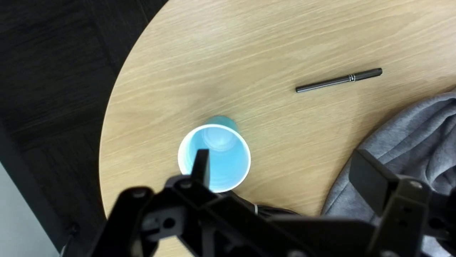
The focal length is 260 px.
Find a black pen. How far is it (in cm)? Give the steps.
Location: (338, 80)
Edges: (295, 90), (382, 71)
Apparent span = sqrt((382 - 295)^2 + (90 - 71)^2) = 89 px
Actual span: about 13.6 cm
Depth = focal length * actual span / apparent span = 260 * 13.6 / 89 = 39.7 cm
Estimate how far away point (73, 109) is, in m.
1.25
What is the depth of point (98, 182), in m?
1.37
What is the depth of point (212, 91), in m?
0.43
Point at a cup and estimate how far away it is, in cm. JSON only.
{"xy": [229, 153], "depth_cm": 42.1}
